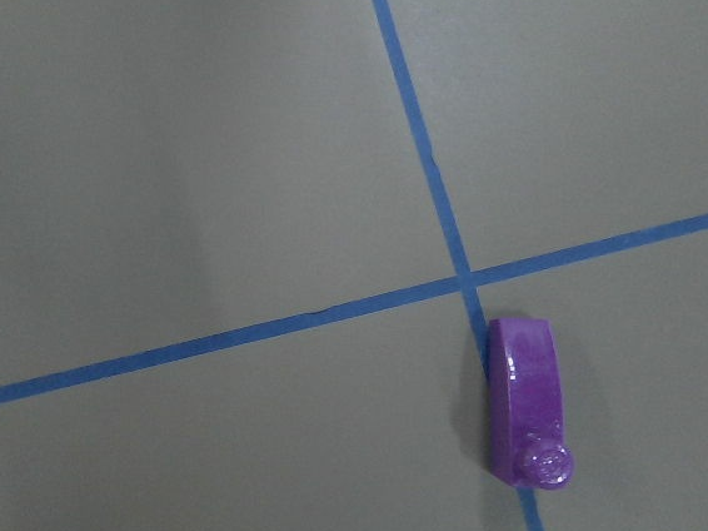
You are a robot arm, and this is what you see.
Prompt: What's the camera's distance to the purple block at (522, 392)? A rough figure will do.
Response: 0.33 m.

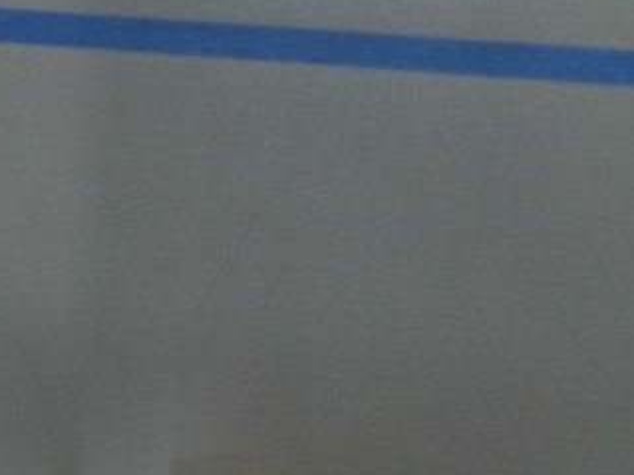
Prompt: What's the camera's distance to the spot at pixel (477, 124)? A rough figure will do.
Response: 0.26 m.

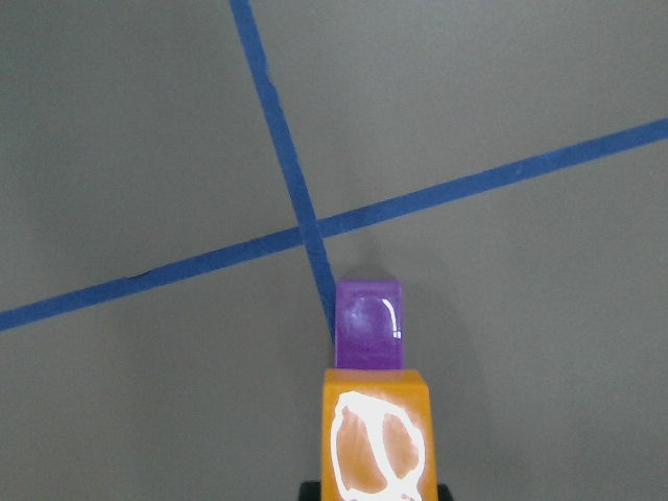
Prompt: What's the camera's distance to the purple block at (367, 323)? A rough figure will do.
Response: 0.22 m.

